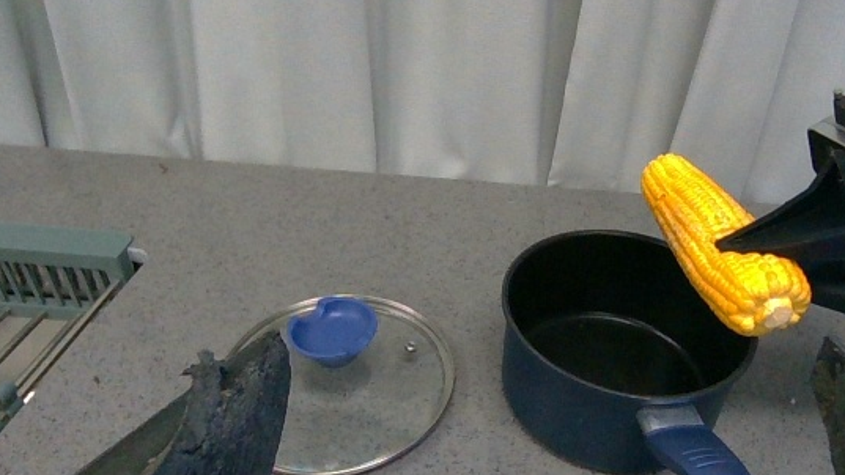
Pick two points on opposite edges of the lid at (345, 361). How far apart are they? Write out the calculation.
True size ≈ 12.5 cm
Endpoints: (325, 297), (379, 467)
Size in the image = √((379 - 325)² + (467 - 297)²) = 178 px
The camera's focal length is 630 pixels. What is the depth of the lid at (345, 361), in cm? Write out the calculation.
Distance from the camera = focal length × true size / size in the image = 630 × 12.5 / 178 = 44.2 cm
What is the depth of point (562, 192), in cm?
71.2
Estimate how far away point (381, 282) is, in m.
0.561
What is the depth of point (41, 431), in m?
0.413
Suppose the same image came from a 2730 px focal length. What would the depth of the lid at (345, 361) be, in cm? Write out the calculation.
Distance from the camera = focal length × true size / size in the image = 2730 × 12.5 / 178 = 191.7 cm
